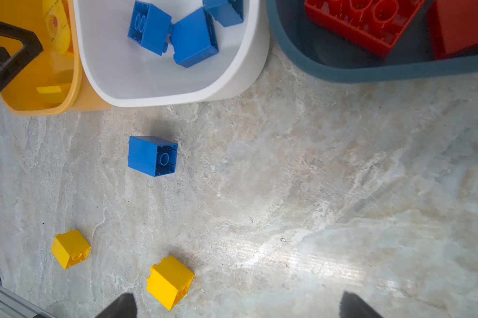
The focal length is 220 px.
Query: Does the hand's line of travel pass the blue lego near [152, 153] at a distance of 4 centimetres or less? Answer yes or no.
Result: no
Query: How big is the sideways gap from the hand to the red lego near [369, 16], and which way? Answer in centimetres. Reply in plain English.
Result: Measured sideways from the fingers, the position of the red lego near [369, 16] is 8.6 centimetres to the right.
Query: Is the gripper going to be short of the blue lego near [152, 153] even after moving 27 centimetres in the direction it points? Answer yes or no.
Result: no
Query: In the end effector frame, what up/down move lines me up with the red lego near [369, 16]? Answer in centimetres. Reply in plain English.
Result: In the tool frame, the up-or-down offset from the tool line to the red lego near [369, 16] is 11.4 centimetres up.
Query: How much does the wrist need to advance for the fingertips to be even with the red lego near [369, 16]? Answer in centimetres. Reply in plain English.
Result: Moving straight along its axis, the tool tip reaches the level of the red lego near [369, 16] after 10.6 centimetres.
